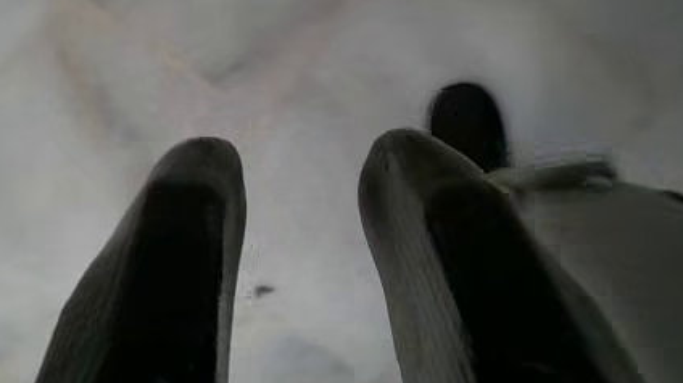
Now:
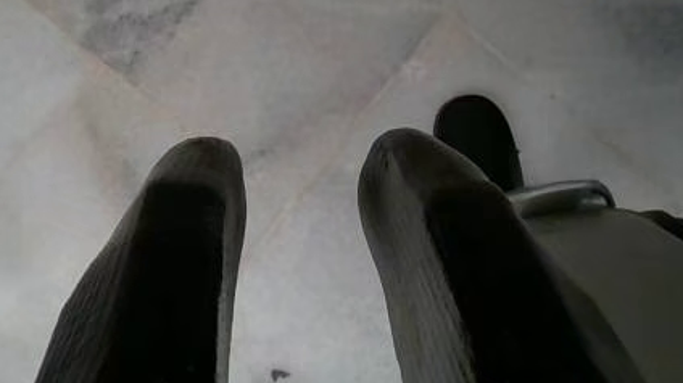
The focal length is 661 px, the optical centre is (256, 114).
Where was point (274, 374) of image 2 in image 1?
[258, 290]
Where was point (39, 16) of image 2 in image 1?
out of view
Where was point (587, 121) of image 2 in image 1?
[560, 14]
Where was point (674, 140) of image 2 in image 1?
[646, 28]
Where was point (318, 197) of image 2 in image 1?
[294, 108]
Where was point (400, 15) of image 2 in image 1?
out of view
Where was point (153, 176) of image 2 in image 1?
on the gripper
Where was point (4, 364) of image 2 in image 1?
out of view
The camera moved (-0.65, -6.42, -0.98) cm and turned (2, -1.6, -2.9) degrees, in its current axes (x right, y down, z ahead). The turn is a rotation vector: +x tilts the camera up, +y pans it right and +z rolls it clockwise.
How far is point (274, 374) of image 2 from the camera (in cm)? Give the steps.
Same point in image 1: (258, 290)
Lens distortion: small
With the camera's turn undone = (258, 290) rotated by (-2, 1.6, 2.9) degrees = (267, 315)
Disparity in y = 315 − 374 = -59 px
Pixels from centre = 315 − 114 = 201 px
Depth = (focal length × move down − pixels from centre × move ahead) ÷ disparity = (661 × (-6.42) − 201 × (-0.98)) ÷ (-59) = (-4243.62 − (-196.98)) ÷ (-59) = -4046.64 ÷ (-59) = 68.6 cm
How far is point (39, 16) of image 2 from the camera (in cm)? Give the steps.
Same point in image 1: out of view, so can't triangulate
Depth by eye ≈ 73.4 cm
